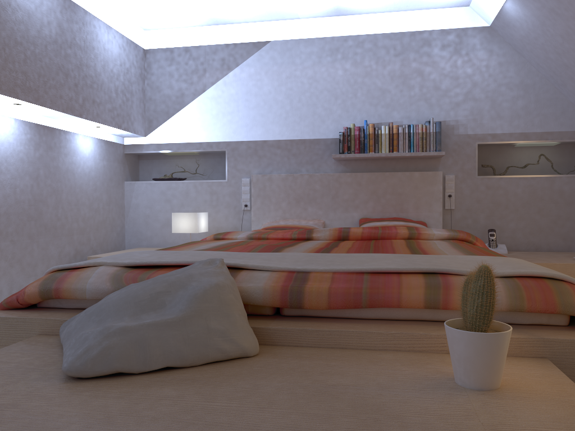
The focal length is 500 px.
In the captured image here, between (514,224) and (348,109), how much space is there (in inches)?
67.0

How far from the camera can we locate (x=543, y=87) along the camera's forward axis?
4095 mm

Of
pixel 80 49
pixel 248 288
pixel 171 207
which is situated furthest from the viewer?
pixel 171 207

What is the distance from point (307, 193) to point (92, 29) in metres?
2.16

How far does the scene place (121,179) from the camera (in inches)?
186

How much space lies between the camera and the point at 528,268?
156 cm

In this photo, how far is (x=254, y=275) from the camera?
162 cm

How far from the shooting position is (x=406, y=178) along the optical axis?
421cm

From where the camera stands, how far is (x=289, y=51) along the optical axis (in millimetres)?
4475

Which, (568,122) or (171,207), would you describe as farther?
(171,207)

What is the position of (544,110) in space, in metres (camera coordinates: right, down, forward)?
(2.12, -0.86, 4.10)

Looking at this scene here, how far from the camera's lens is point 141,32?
15.3ft

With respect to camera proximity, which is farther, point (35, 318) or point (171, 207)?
point (171, 207)

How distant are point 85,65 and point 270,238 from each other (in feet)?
6.40

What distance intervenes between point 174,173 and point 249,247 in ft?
8.58

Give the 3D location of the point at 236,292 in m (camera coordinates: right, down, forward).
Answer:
(-0.15, 0.22, 1.44)

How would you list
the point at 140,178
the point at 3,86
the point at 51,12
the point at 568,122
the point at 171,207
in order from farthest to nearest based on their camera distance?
the point at 140,178, the point at 171,207, the point at 568,122, the point at 51,12, the point at 3,86

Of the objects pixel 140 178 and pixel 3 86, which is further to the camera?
pixel 140 178

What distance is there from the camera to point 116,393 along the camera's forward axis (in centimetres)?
108

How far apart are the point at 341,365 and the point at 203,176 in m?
3.90

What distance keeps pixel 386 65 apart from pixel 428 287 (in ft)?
10.7

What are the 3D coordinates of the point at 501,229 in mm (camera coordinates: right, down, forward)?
(1796, 115, 4176)

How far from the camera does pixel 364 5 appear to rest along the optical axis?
4.15 m
